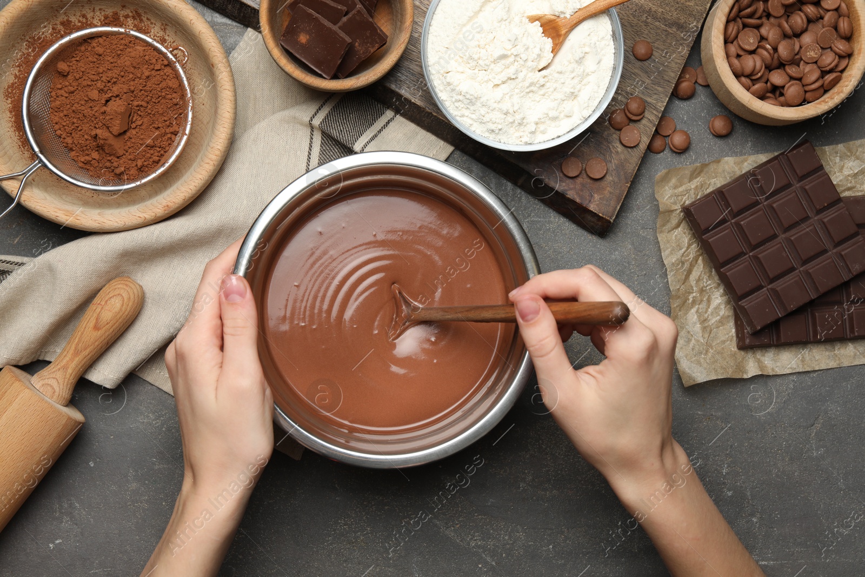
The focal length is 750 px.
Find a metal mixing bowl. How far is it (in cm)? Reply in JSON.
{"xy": [432, 186], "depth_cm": 52.7}
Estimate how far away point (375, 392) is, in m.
0.520
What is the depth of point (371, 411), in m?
0.522
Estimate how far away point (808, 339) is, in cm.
64.8
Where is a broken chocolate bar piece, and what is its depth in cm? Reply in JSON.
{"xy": [359, 39], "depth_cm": 58.3}
